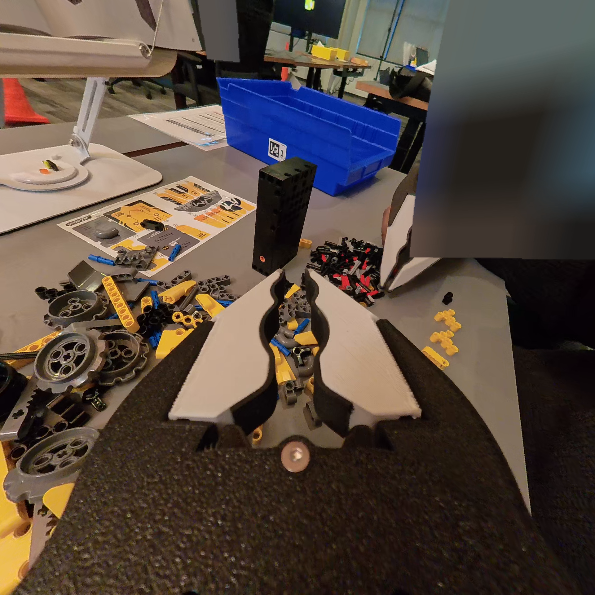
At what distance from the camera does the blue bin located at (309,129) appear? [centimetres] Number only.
38.6
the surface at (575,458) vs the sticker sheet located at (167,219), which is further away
sticker sheet located at (167,219)
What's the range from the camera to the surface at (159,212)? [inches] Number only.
12.3
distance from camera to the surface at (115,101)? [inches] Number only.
102.3
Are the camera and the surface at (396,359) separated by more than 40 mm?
Yes.
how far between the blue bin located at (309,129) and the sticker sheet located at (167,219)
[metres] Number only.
0.255
